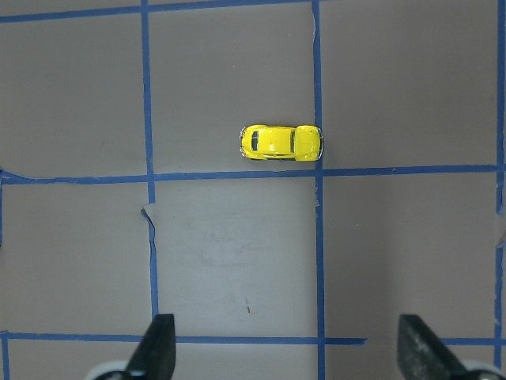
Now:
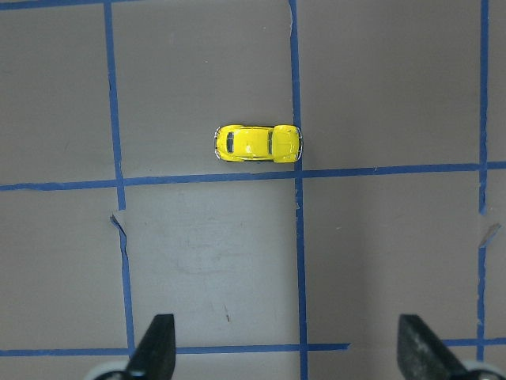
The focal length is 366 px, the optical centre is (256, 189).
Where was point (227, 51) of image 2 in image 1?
[253, 56]
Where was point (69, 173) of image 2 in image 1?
[105, 168]
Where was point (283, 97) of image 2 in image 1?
[305, 100]
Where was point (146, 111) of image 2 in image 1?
[177, 111]
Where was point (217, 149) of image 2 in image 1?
[242, 147]
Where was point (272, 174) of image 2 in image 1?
[294, 172]
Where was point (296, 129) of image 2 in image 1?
[317, 129]
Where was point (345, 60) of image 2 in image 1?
[365, 65]
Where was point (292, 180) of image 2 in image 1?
[313, 178]
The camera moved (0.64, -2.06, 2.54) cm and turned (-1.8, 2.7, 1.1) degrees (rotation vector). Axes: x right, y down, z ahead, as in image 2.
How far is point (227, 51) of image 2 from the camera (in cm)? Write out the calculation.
In image 1: (253, 56)
Lens distortion: small
With the camera's turn undone = (253, 56) rotated by (1.8, -2.7, -1.1) degrees = (233, 43)
Shift in y = 43 - 51 = -8 px, too small to triangulate
Estimated depth ≈ 47.2 cm
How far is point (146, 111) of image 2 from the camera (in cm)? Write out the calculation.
In image 1: (177, 111)
Lens distortion: small
With the camera's turn undone = (177, 111) rotated by (1.8, -2.7, -1.1) degrees = (156, 100)
Shift in y = 100 - 111 = -11 px
Pixels from centre = 100 - 189 = -89 px
Depth = (focal length · move down - pixels from centre · move ahead) / shift = (366 · (-2.06) - (-89) · 2.54) / (-11) = (-753.96 - (-226.06)) / (-11) = -527.9 / (-11) = 48.0 cm
